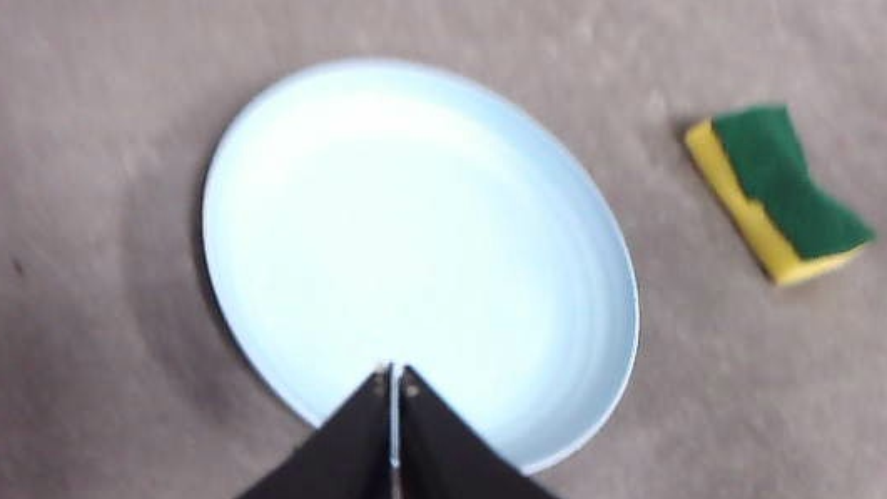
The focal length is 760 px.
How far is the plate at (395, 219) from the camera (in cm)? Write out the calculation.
True size ≈ 20.6 cm
Edges: (203, 207), (637, 306)
Size in the image = √((637 - 203)² + (306 - 207)²) = 445 px
Distance from the camera = focal length × true size / size in the image = 760 × 20.6 / 445 = 35.2 cm
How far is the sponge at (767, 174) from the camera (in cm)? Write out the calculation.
True size ≈ 10.3 cm
Edges: (727, 113), (831, 269)
Size in the image = √((831 - 727)² + (269 - 113)²) = 187 px
Distance from the camera = focal length × true size / size in the image = 760 × 10.3 / 187 = 41.9 cm
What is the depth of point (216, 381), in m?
0.285
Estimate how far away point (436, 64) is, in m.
0.420
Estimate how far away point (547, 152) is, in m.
0.392
